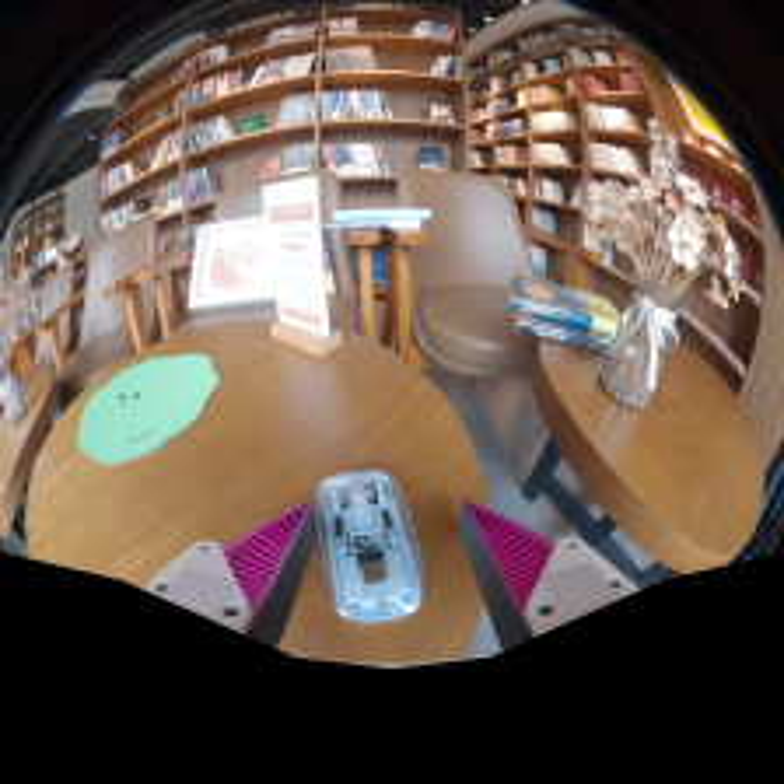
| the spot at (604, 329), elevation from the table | 3.2 centimeters. |
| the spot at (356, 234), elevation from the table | 9.8 centimeters. |
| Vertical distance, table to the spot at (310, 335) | 1.7 centimeters. |
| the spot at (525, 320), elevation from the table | 2.3 centimeters. |
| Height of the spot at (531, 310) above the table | 3.3 centimeters. |
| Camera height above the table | 19.7 centimeters. |
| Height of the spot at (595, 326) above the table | 3.3 centimeters. |
